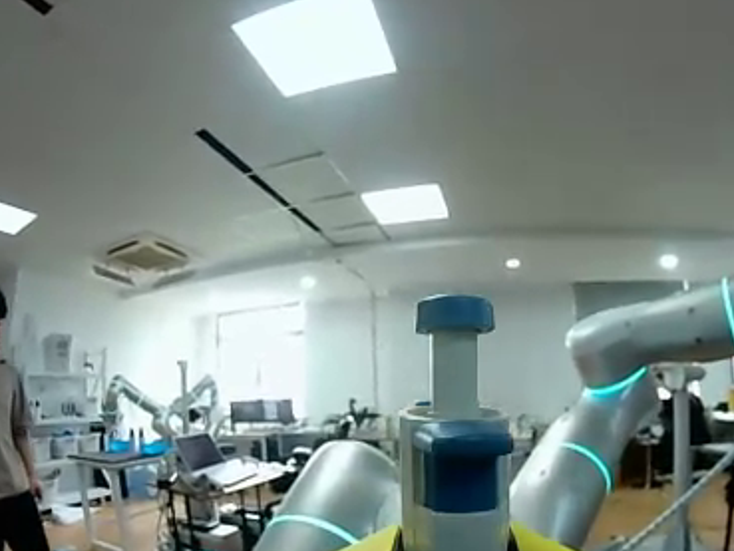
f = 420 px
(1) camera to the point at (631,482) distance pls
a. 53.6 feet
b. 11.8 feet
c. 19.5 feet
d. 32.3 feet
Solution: b. 11.8 feet
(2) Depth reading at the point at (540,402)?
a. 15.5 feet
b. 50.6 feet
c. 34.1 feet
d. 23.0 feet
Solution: a. 15.5 feet
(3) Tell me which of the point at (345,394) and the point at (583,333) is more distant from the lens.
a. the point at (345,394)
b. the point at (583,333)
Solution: a. the point at (345,394)
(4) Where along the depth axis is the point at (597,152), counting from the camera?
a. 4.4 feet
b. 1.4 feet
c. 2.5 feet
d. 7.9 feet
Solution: d. 7.9 feet
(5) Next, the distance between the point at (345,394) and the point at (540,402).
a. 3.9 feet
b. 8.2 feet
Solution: b. 8.2 feet
